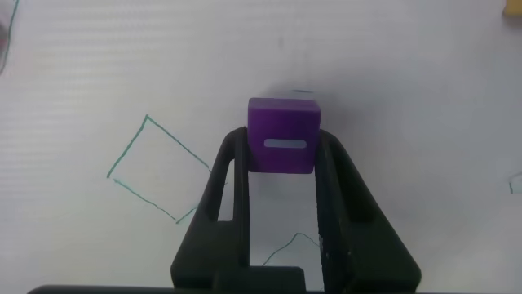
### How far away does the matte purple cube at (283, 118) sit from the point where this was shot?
4.3 inches

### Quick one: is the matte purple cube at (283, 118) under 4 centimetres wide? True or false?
true

